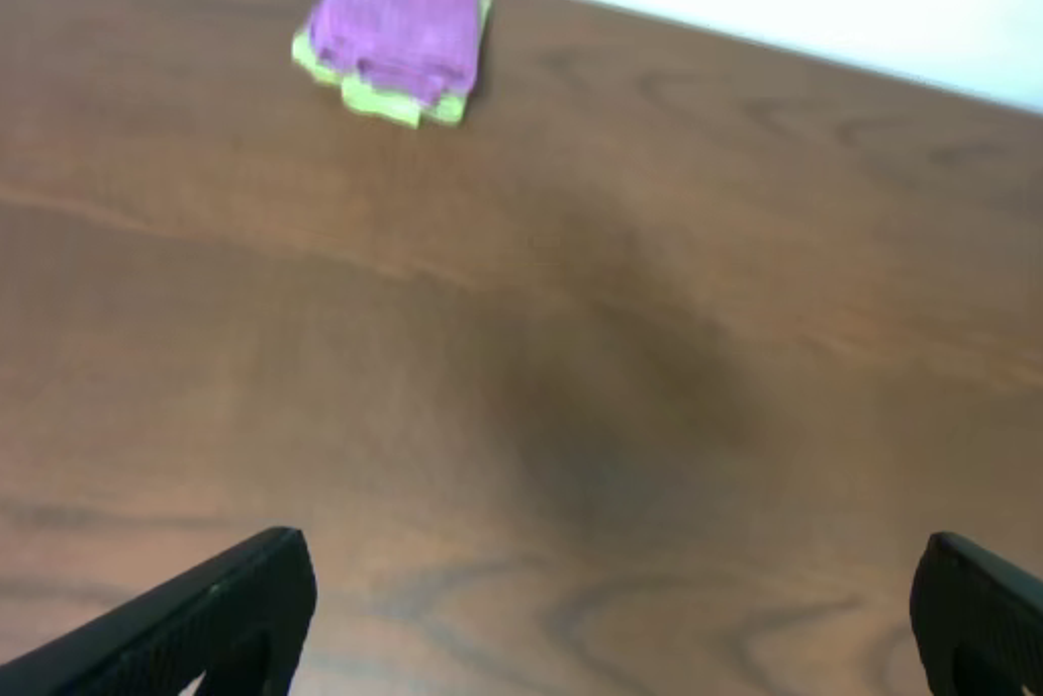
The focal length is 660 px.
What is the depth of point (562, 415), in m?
0.456
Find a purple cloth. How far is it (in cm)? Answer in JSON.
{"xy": [393, 19], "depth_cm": 50.1}
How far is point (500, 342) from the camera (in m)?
0.471
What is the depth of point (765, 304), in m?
0.530
